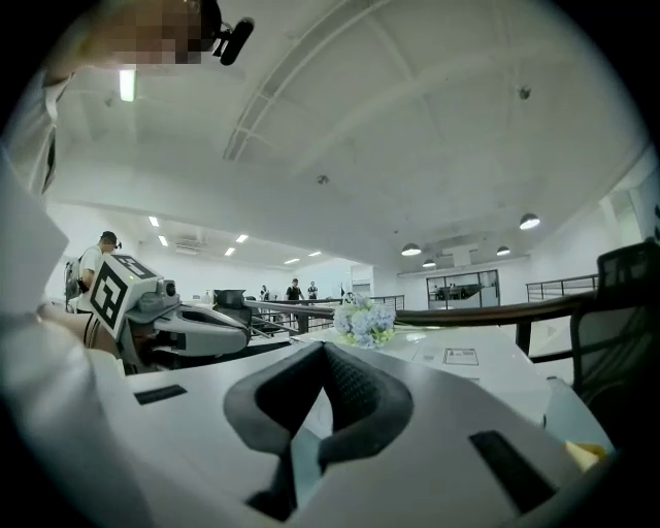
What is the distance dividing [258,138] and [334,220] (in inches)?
87.61

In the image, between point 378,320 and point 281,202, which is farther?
point 281,202

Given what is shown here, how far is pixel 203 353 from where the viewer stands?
0.396ft

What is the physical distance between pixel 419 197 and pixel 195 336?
13.763 ft

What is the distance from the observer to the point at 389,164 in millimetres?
2505

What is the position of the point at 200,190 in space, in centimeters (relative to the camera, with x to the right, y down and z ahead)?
(-196.0, -112.4, 183.9)

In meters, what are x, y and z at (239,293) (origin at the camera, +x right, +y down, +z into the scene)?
(-0.763, 0.249, 1.208)

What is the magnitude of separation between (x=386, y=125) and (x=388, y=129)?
3.16 inches

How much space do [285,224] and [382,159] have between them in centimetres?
213.9

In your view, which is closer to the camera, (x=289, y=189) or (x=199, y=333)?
(x=199, y=333)

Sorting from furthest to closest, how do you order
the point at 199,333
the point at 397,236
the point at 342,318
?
the point at 397,236 > the point at 342,318 > the point at 199,333

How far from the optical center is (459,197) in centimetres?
301.2

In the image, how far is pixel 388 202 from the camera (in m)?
3.48

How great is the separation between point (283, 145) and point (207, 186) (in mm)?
1355

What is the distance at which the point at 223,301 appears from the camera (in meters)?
1.21

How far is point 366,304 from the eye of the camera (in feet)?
0.90

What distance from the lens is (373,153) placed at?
2294mm

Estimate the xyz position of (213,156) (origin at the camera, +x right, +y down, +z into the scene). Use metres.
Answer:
(-1.897, -1.774, 1.904)

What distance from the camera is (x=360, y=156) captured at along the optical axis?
236.7 cm

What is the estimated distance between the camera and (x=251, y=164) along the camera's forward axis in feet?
7.63

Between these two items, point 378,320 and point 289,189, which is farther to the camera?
point 289,189

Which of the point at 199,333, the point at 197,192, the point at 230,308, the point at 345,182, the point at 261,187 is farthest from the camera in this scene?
the point at 345,182

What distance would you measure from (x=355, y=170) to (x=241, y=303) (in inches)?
112.68
